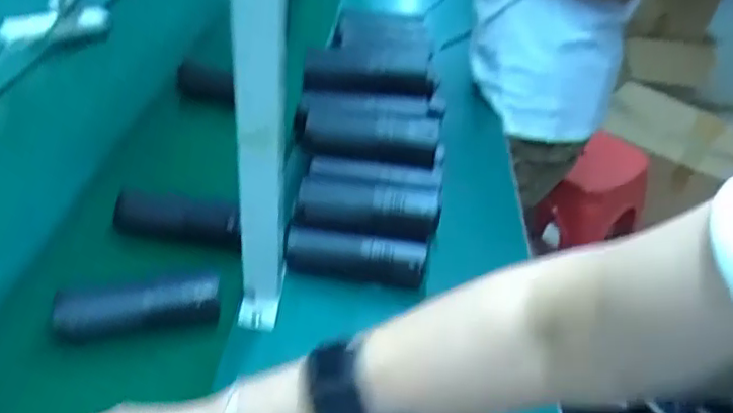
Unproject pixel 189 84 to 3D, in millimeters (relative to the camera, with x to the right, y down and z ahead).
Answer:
(-316, -218, 1115)

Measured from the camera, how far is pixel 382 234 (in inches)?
28.68

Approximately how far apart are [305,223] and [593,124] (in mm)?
725

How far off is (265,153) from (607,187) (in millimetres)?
1237

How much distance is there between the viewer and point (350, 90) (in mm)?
856

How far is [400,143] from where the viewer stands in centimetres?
77.2

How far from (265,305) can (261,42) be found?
11.97 inches

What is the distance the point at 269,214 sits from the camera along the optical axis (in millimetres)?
659

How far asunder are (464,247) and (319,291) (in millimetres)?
445

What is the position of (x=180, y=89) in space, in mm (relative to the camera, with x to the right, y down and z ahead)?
(-333, -210, 1120)

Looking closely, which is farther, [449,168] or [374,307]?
[449,168]

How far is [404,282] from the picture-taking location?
743 millimetres

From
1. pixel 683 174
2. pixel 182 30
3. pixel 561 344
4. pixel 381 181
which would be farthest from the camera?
pixel 683 174

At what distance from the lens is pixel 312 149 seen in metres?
0.829

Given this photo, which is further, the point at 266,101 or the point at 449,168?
the point at 449,168

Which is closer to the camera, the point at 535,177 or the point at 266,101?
the point at 266,101

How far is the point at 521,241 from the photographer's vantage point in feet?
3.836

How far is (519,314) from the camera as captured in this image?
34.3 cm

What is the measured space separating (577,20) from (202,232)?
0.774 metres

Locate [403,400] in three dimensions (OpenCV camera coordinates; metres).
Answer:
(0.021, 0.111, 0.359)

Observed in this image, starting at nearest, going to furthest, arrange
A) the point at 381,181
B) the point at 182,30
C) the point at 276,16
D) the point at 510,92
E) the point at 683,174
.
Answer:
the point at 276,16 → the point at 381,181 → the point at 182,30 → the point at 510,92 → the point at 683,174

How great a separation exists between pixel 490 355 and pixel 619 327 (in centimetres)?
6.9

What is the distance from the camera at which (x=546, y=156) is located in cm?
122.6
